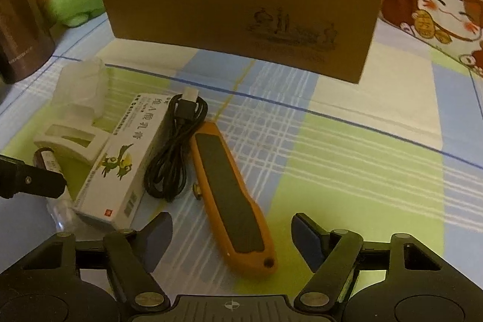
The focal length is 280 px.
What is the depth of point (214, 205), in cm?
18.5
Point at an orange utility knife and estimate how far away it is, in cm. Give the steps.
Pixel: (232, 195)
Opposite edges: (205, 211), (248, 193)
Size in the image = sqrt((248 - 205)**2 + (211 - 193)**2) = 47 px
Physical size ~ 3.1 cm
Depth = focal length * physical size / size in the image = 280 * 3.1 / 47 = 18.5 cm
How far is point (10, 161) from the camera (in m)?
0.12
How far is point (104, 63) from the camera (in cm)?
32.9
